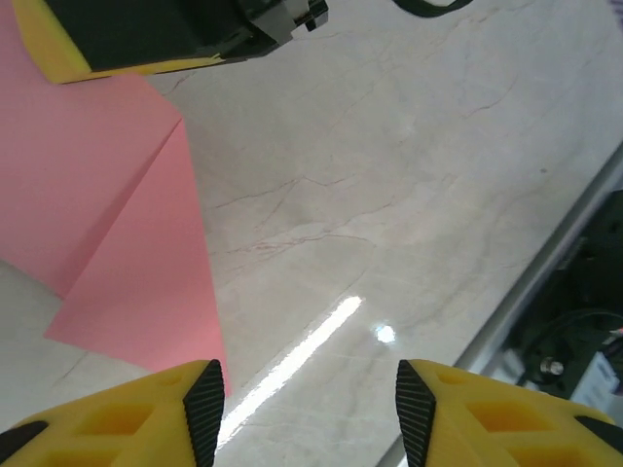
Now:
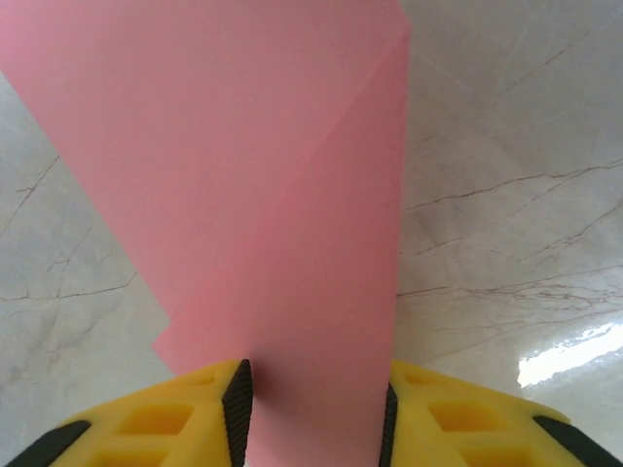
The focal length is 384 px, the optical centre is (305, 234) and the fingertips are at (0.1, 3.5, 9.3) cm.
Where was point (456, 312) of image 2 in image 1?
[222, 264]
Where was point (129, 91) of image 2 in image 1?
out of view
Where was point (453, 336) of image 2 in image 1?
[223, 275]
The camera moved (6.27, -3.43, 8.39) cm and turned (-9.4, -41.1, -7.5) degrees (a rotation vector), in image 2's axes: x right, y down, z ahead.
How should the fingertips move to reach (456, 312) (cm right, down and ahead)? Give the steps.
Match in image 1: (222, 264)
Lens distortion: small
Without the rotation = (222, 264) rotated by (9.4, 41.1, 7.5) degrees = (518, 206)
Shift in y = 206 − 312 = -106 px
Pixels from centre = 206 − 234 = -28 px
Depth = (focal length × move down − pixels from centre × move ahead) / shift = (384 × (-3.43) − (-28) × 8.39) / (-106) = (-1317.12 − (-234.92)) / (-106) = -1082.2 / (-106) = 10.2 cm
Right of the camera = (x − centre x) × depth / focal length = (456 − 305) × 10.2 / 384 = 4.0 cm
Down from the camera = (y − centre y) × depth / focal length = (312 − 234) × 10.2 / 384 = 2.1 cm
Offset = (right, down, depth) − fingertips = (4.0, 2.1, 10.2) − (0.1, 3.5, 9.3) = (3.9, -1.4, 0.9) cm
Between the fingers? maybe
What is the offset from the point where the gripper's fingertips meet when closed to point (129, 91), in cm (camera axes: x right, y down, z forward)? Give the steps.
Match in image 1: out of view, so can't triangulate
Depth ≈ 12.0 cm
Right of the camera = (x − centre x) × depth / focal length = (129 − 305) × 12.0 / 384 = -5.5 cm
Down from the camera = (y − centre y) × depth / focal length = (91 − 234) × 12.0 / 384 = -4.5 cm
Offset = (right, down, depth) − fingertips = (-5.5, -4.5, 12.0) − (0.1, 3.5, 9.3) = (-5.6, -8.0, 2.7) cm
Between the fingers? no
